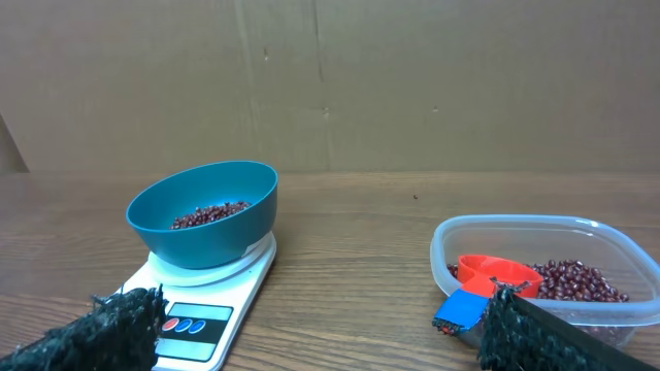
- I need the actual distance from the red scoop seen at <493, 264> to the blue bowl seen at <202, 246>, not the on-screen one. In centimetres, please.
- 27.0 cm
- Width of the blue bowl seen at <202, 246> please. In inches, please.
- 5.5 in
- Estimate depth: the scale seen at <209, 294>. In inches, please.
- 13.4 in
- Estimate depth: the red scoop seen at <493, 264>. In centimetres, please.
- 29.5 cm
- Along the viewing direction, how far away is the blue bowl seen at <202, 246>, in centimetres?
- 32.3 cm
